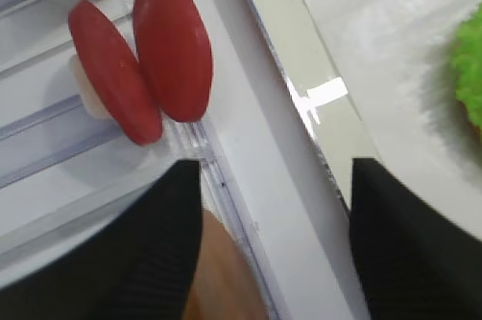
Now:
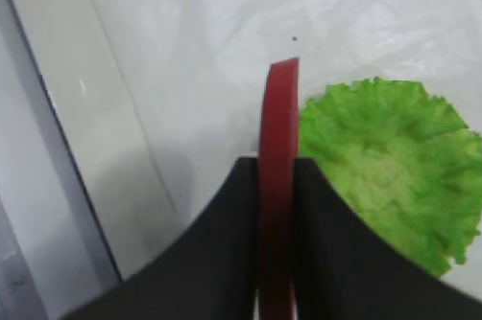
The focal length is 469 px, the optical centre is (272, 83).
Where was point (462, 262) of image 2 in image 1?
out of view
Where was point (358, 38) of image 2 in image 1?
out of view
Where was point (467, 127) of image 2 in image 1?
out of view
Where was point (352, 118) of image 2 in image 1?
out of view
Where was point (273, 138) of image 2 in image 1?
moved
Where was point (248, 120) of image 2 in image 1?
[417, 38]
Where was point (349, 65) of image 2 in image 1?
out of view
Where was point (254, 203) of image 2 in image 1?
on the gripper
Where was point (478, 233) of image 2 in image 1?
out of view
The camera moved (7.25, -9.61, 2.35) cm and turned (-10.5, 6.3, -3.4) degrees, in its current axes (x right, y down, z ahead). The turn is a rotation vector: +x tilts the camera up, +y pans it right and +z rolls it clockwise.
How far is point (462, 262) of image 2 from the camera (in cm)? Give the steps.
In image 1: out of view, so can't triangulate
Depth ≈ 24.2 cm
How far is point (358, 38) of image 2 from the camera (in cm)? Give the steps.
In image 1: out of view, so can't triangulate
Depth ≈ 26.2 cm
